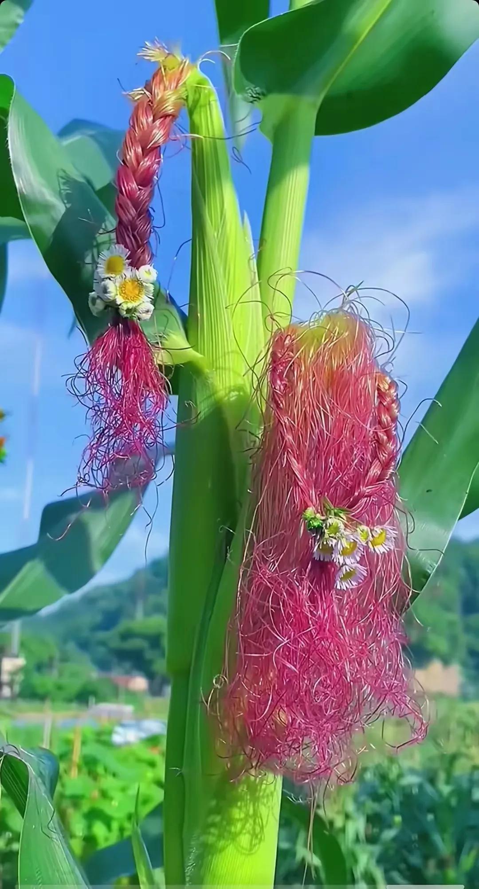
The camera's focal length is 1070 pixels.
### Is it the green stem at (285,210) or the small flower cluster at (344,541) that's closer to the camera?
(a) the small flower cluster
(b) the green stem
a

### What's the distance to the hanging silk tassel at (319,563) from the camera position?
(a) 394 millimetres
(b) 757 millimetres
a

### How much farther than the spot at (181,542) is the spot at (333,117) from the camera?
(a) 68 millimetres
(b) 31 millimetres
a

### distance from camera to the spot at (218,364)?
(a) 624 millimetres
(b) 425 millimetres
(c) 290 millimetres
b

